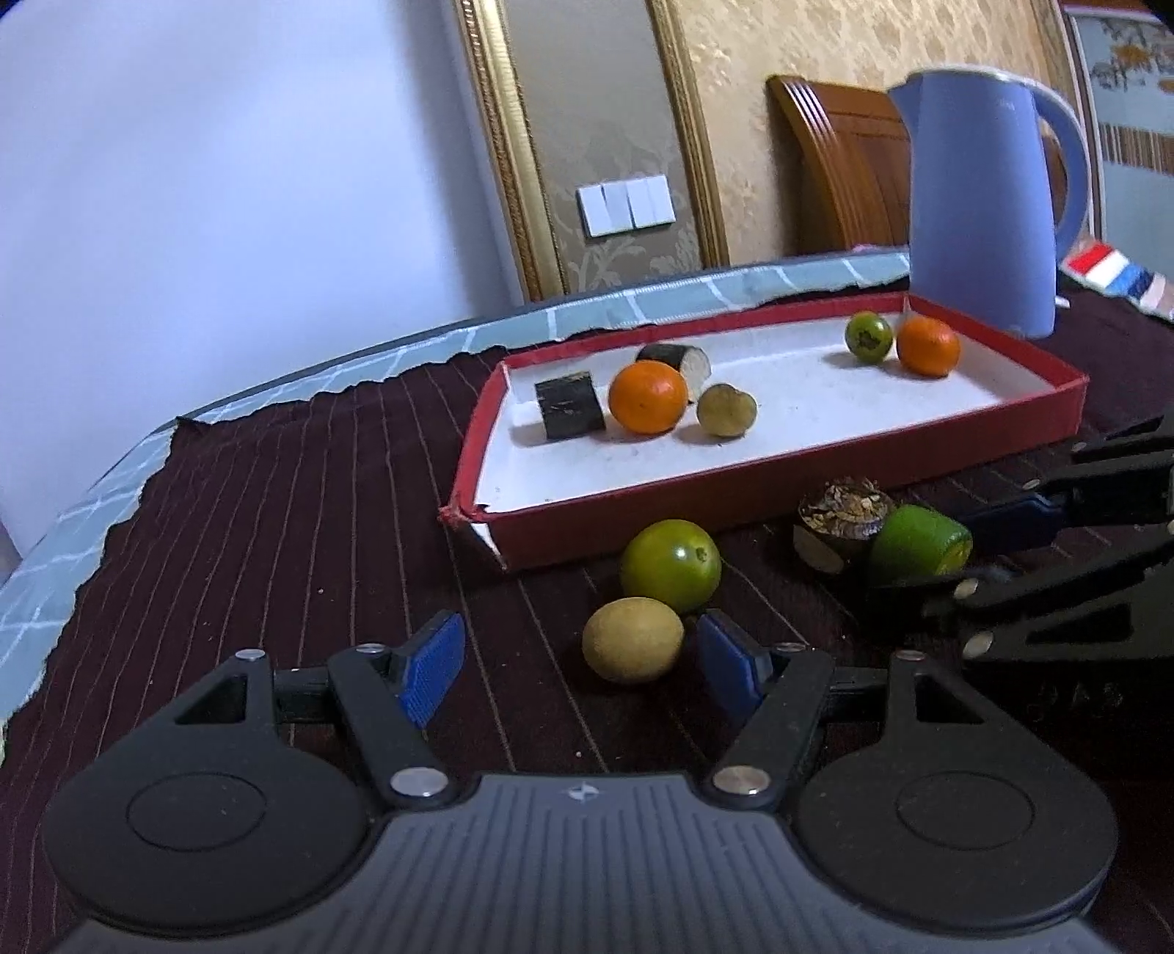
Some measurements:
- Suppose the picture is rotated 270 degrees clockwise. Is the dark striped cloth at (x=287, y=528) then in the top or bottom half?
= bottom
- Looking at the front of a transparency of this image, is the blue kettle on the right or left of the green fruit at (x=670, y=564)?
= right
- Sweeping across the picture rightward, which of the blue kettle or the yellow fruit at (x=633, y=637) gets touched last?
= the blue kettle
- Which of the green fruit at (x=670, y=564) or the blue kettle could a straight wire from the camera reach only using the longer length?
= the blue kettle
